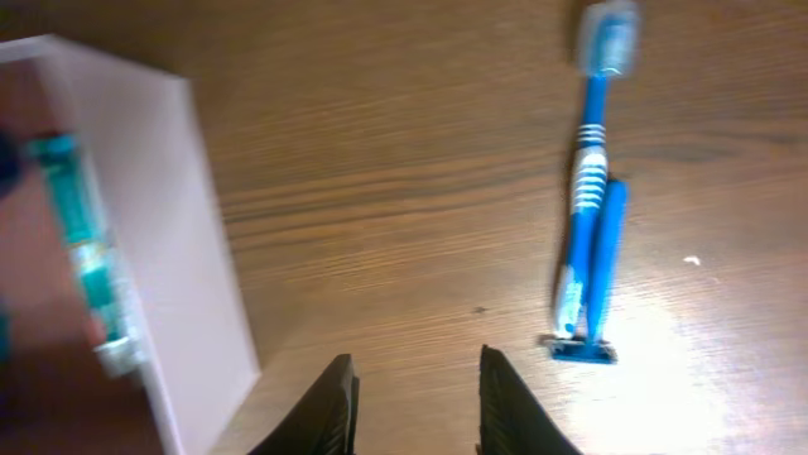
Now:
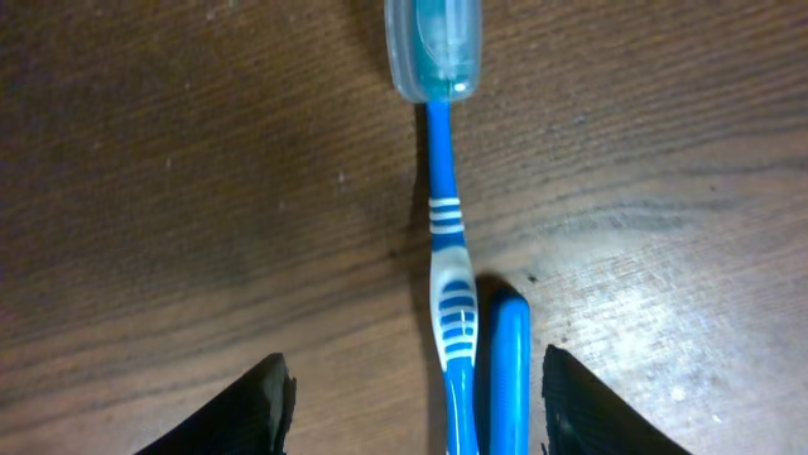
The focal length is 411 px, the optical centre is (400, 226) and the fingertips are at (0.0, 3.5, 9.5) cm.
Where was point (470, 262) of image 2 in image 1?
[605, 154]
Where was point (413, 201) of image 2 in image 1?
[570, 126]
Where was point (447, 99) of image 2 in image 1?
[608, 77]
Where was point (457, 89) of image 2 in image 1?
[611, 71]
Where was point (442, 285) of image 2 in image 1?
[586, 166]
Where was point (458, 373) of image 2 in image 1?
[587, 213]
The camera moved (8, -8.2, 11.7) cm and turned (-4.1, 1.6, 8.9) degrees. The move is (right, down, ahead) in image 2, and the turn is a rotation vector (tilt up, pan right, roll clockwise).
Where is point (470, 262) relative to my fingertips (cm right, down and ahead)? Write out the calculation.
Match in image 1: (605, 154)
Lens distortion: small
With the camera's turn undone = (605, 154) rotated by (4.1, -1.6, -8.9) degrees = (579, 94)
Shift in y = 94 - 262 = -168 px
Pixels from centre = 94 - 226 = -132 px
Depth = (focal length × move down - pixels from centre × move ahead) / shift = (411 × (-8.2) - (-132) × 11.7) / (-168) = (-3370.2 - (-1544.4)) / (-168) = -1825.8 / (-168) = 10.9 cm
Right of the camera = (x - centre x) × depth / focal length = (470 - 400) × 10.9 / 411 = 1.9 cm
Down from the camera = (y - centre y) × depth / focal length = (262 - 226) × 10.9 / 411 = 1.0 cm
Offset = (right, down, depth) - fingertips = (1.9, 1.0, 10.9) - (0.0, 3.5, 9.5) = (1.9, -2.5, 1.4) cm
If I closed now, would that point be between the fingertips? no
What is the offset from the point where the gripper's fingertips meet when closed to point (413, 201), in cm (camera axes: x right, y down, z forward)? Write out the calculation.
Match in image 1: (570, 126)
Lens distortion: small
With the camera's turn undone = (570, 126) rotated by (4.1, -1.6, -8.9) degrees = (540, 71)
Shift in y = 71 - 201 = -130 px
Pixels from centre = 71 - 226 = -155 px
Depth = (focal length × move down - pixels from centre × move ahead) / shift = (411 × (-8.2) - (-155) × 11.7) / (-130) = (-3370.2 - (-1813.5)) / (-130) = -1556.7 / (-130) = 12.0 cm
Right of the camera = (x - centre x) × depth / focal length = (413 - 400) × 12.0 / 411 = 0.4 cm
Down from the camera = (y - centre y) × depth / focal length = (201 - 226) × 12.0 / 411 = -0.7 cm
Offset = (right, down, depth) - fingertips = (0.4, -0.7, 12.0) - (0.0, 3.5, 9.5) = (0.4, -4.2, 2.5) cm
If I closed now, would that point be between the fingertips? no
